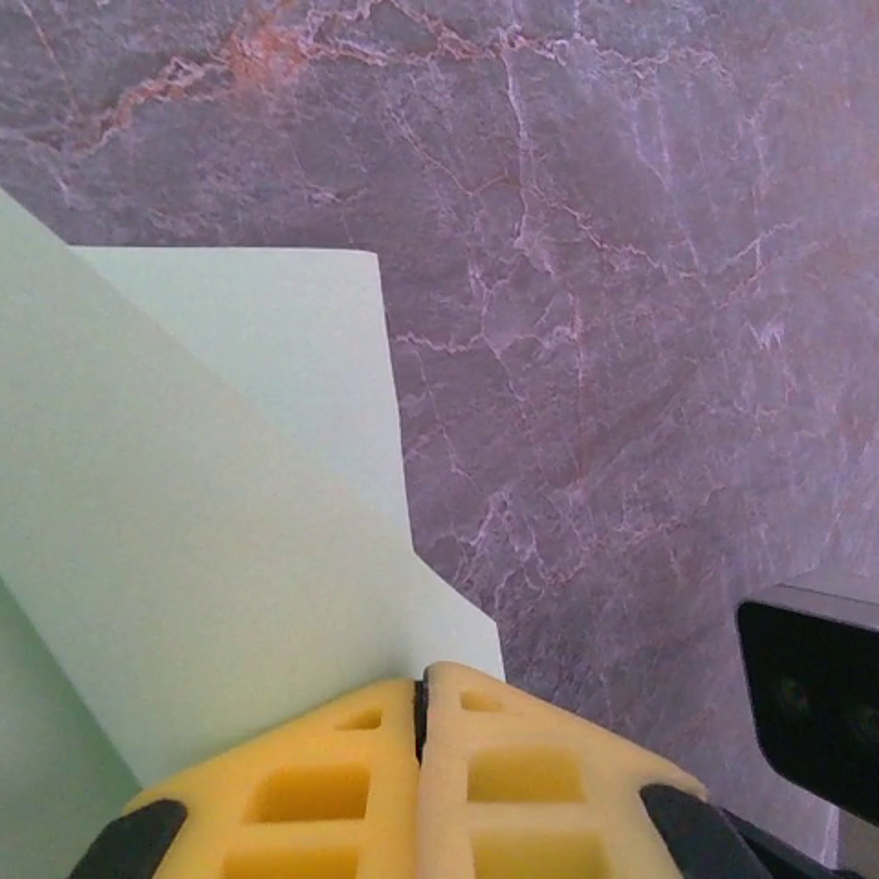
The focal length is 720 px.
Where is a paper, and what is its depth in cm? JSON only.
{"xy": [211, 586], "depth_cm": 7.7}
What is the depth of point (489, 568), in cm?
13.5
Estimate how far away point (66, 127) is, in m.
0.084
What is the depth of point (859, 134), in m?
0.361
